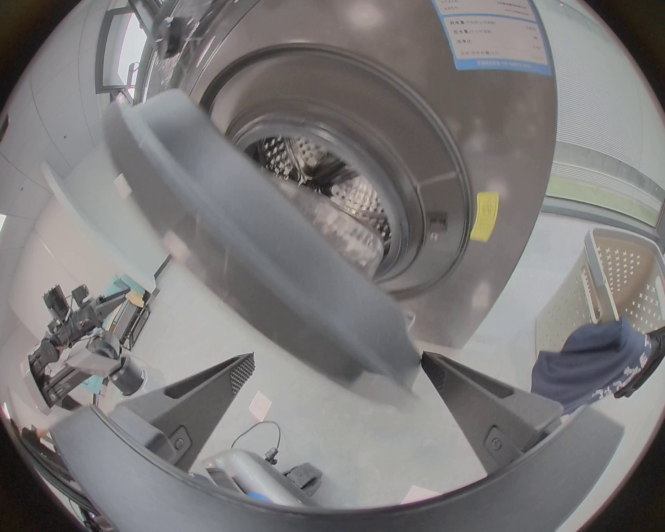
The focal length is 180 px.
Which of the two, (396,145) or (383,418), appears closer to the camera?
(396,145)

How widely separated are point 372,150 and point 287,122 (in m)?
0.09

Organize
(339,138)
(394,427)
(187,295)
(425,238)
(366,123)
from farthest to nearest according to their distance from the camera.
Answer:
1. (187,295)
2. (394,427)
3. (425,238)
4. (339,138)
5. (366,123)

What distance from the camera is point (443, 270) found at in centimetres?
22.1

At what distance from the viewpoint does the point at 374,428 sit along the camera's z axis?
39.7 centimetres

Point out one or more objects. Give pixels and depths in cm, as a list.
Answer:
- perforated steel drum (326,180): 55.8 cm

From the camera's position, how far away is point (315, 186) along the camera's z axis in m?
0.59

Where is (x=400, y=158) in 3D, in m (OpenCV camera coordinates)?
(0.060, -0.096, 0.141)

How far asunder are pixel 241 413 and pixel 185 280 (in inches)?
71.57

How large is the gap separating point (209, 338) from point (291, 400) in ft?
2.35

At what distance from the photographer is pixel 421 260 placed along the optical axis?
0.23 metres

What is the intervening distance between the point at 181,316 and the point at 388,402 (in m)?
1.69

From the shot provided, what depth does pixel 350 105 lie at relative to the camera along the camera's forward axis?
0.12m

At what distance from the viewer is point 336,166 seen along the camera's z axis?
49.0 cm

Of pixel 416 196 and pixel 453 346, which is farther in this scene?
pixel 453 346

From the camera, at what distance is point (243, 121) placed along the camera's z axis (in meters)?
0.17

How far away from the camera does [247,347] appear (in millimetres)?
770

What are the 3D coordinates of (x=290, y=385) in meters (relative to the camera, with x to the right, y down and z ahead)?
(-0.158, 0.441, 0.579)
